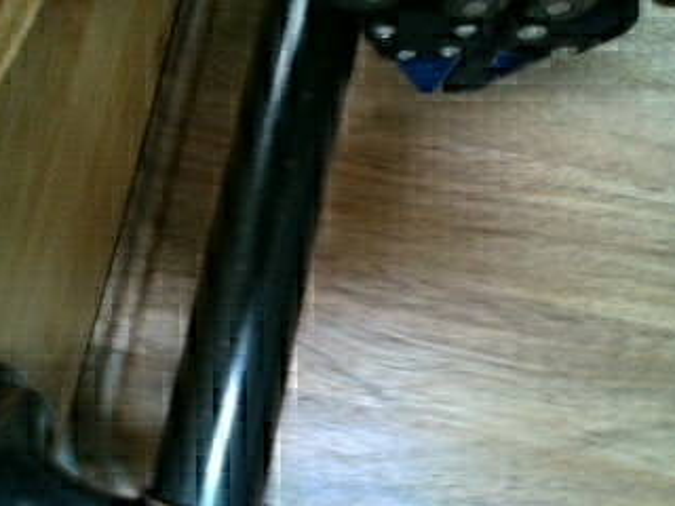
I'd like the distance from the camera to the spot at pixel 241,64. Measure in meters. Maybe 0.209 meters.
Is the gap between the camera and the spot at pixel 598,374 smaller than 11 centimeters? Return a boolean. false
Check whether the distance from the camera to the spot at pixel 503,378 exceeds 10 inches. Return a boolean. false
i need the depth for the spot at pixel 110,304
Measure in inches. It's about 7.6 inches away.
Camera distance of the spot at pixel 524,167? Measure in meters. About 0.206 meters from the camera.
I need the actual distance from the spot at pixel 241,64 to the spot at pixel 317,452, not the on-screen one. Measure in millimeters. 123 millimeters
